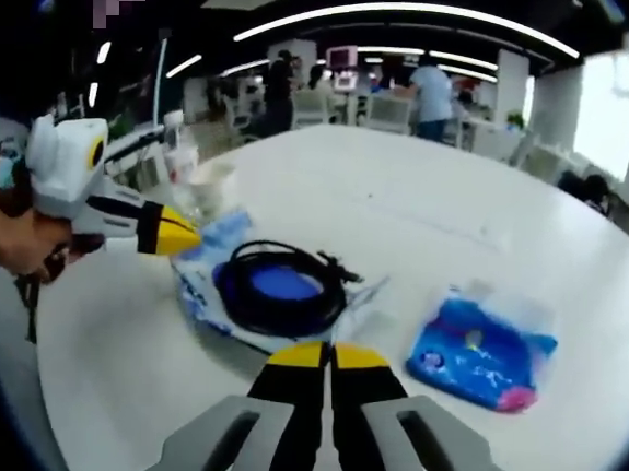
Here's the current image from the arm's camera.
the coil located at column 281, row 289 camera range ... 7.1 inches
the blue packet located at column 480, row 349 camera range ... 5.5 inches
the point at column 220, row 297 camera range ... 6.9 inches
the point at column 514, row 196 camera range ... 15.5 inches
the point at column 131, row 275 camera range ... 9.6 inches
